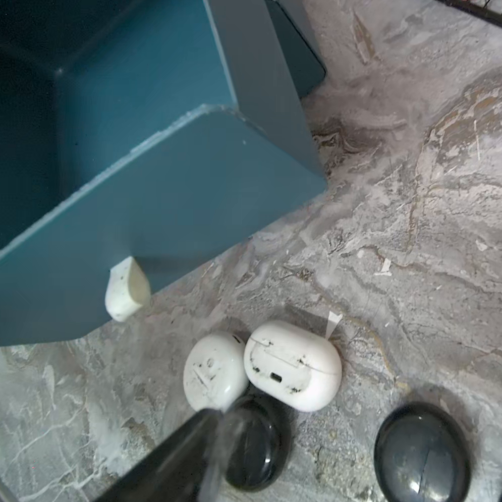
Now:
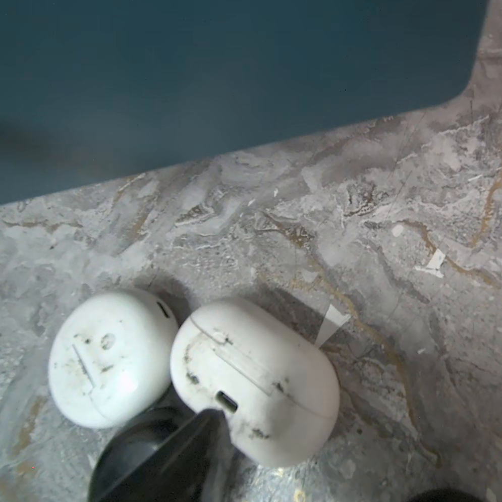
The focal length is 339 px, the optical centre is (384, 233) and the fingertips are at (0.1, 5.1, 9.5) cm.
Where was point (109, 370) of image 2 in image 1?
[214, 378]
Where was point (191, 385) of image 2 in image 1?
[256, 373]
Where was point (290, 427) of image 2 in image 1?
[310, 382]
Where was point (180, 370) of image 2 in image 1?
[249, 367]
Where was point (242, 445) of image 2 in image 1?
[287, 399]
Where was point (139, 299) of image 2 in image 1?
[223, 336]
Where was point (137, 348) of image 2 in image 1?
[226, 362]
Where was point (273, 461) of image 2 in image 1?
[307, 406]
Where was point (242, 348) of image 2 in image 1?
[279, 345]
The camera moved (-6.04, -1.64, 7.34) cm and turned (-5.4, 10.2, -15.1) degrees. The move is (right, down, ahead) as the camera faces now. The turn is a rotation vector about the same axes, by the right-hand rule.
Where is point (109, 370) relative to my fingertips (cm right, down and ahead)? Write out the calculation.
Match in image 1: (214, 378)
Lens distortion: small, but non-square pixels can throw off triangulation
Depth by eye ~ 12.5 cm
Right of the camera ~ -10.1 cm
Down from the camera ~ 4.7 cm
Offset = (right, down, depth) - fingertips = (-10.1, 4.7, 12.5) - (0.1, 5.1, 9.5) = (-10.2, -0.4, 3.0) cm
Would closing now pinch that exact spot? no
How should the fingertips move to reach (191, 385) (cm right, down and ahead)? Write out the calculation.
Match in image 1: (256, 373)
Lens distortion: small
Corrected for the turn = (256, 373) rotated by (5.4, -10.2, 15.1) degrees = (156, 300)
Disparity in y = 300 - 385 = -85 px
Pixels from centre = 300 - 233 = 67 px
Depth = (focal length * move down - pixels from centre * move ahead) / disparity = (339 * (-1.64) - 67 * 7.34) / (-85) = (-555.96 - 491.78) / (-85) = -1047.74 / (-85) = 12.3 cm
Right of the camera ~ -7.0 cm
Down from the camera ~ 5.2 cm
Offset = (right, down, depth) - fingertips = (-7.0, 5.2, 12.3) - (0.1, 5.1, 9.5) = (-7.1, 0.1, 2.8) cm
Would closing now pinch that exact spot? no
